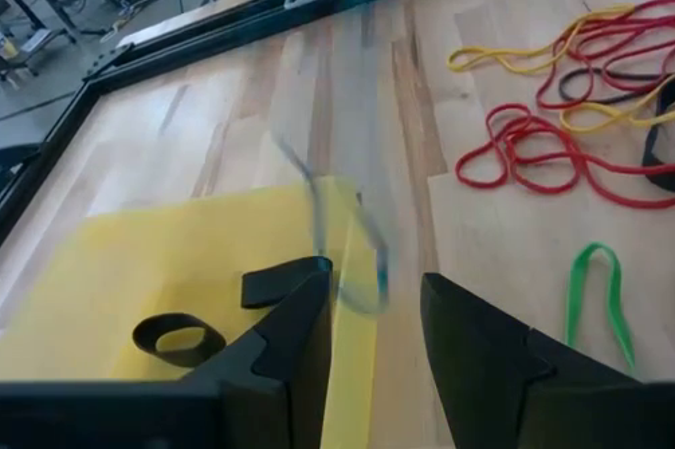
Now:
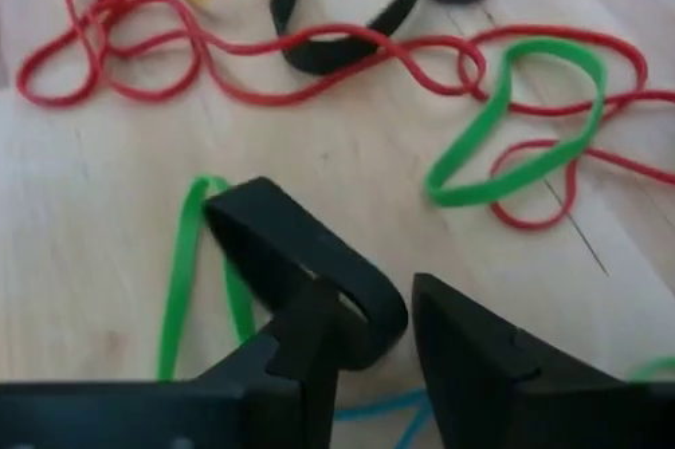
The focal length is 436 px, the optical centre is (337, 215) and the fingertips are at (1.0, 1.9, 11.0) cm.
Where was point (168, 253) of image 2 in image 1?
[563, 286]
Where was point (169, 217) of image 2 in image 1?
[564, 265]
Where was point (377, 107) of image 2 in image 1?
out of view
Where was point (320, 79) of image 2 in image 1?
out of view
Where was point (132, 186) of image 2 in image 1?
[535, 242]
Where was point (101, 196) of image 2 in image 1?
[514, 244]
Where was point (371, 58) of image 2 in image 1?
out of view
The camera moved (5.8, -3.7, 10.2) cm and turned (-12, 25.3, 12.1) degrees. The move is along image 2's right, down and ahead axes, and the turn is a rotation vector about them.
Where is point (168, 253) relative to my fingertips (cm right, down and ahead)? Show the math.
Same point in image 1: (563, 286)
Lens distortion: small
Corrected for the turn = (563, 286) rotated by (12, -25.3, -12.1) degrees = (353, 166)
Shift in x = 353 - 168 = 185 px
Pixels from centre = 353 - 337 = 16 px
Depth = (focal length · move right - pixels from centre · move ahead) / shift = (436 · 5.8 - 16 · 10.2) / 185 = (2528.8 - 163.2) / 185 = 2365.6 / 185 = 12.8 cm
Right of the camera = (x - centre x) · depth / focal length = (168 - 337) · 12.8 / 436 = -5.0 cm
Down from the camera = (y - centre y) · depth / focal length = (253 - 215) · 12.8 / 436 = 1.1 cm
Offset = (right, down, depth) - fingertips = (-5.0, 1.1, 12.8) - (1.0, 1.9, 11.0) = (-6.0, -0.8, 1.8) cm
Between the fingers? no
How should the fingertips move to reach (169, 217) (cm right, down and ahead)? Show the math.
Same point in image 1: (564, 265)
Lens distortion: small
Corrected for the turn = (564, 265) rotated by (12, -25.3, -12.1) degrees = (351, 148)
Shift in x = 351 - 169 = 182 px
Pixels from centre = 351 - 337 = 14 px
Depth = (focal length · move right - pixels from centre · move ahead) / shift = (436 · 5.8 - 14 · 10.2) / 182 = (2528.8 - 142.8) / 182 = 2386 / 182 = 13.1 cm
Right of the camera = (x - centre x) · depth / focal length = (169 - 337) · 13.1 / 436 = -5.0 cm
Down from the camera = (y - centre y) · depth / focal length = (217 - 215) · 13.1 / 436 = 0.1 cm
Offset = (right, down, depth) - fingertips = (-5.0, 0.1, 13.1) - (1.0, 1.9, 11.0) = (-6.0, -1.8, 2.1) cm
Between the fingers? no
